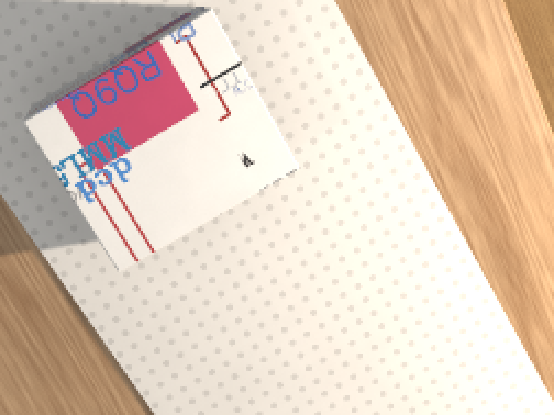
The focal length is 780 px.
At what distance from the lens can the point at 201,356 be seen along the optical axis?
1.510 feet

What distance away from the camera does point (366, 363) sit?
0.48m

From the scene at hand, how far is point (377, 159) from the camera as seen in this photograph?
0.45m

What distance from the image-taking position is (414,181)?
45.9 cm

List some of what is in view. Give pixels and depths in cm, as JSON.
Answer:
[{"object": "box", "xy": [161, 137], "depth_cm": 36.3}]

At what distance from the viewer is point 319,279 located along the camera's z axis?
0.46m

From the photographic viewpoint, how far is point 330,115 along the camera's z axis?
43.9 cm

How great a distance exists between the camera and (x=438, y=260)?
47.5 centimetres
